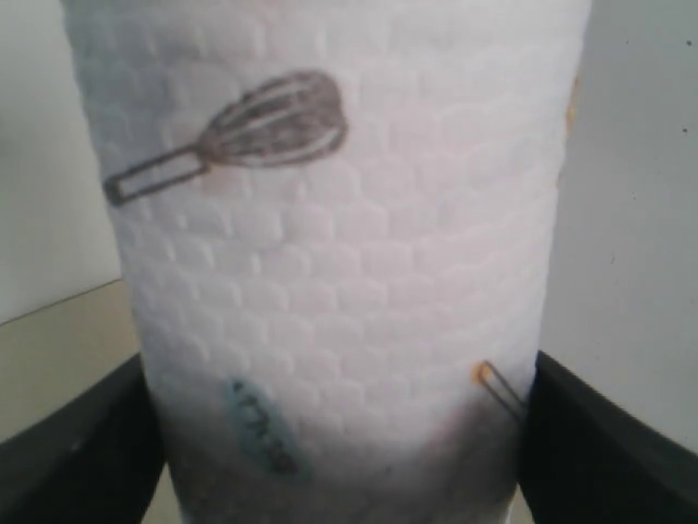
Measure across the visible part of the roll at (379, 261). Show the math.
True span ≈ 6.1 cm
Edges: (121, 261), (549, 261)
Span in the image = 549 - 121 = 428 px
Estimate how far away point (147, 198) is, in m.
0.07
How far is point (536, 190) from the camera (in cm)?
7.0
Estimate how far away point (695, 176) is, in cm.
34.7
